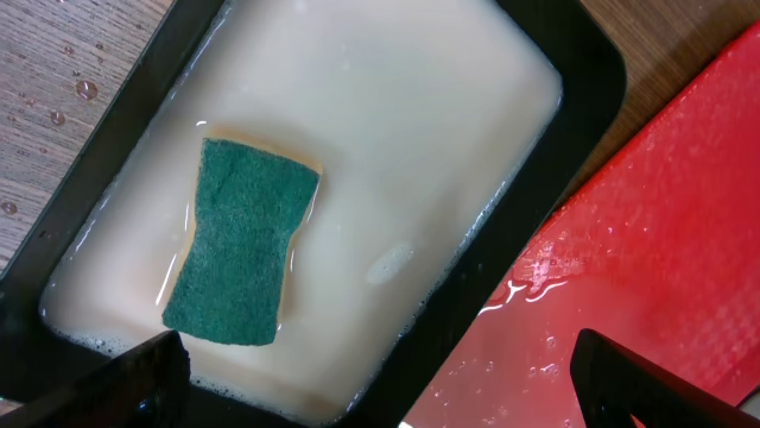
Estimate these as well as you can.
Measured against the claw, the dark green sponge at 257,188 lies left.
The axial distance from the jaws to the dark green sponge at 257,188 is 8.4cm.
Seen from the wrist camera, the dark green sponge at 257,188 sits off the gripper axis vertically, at 0.9cm up.
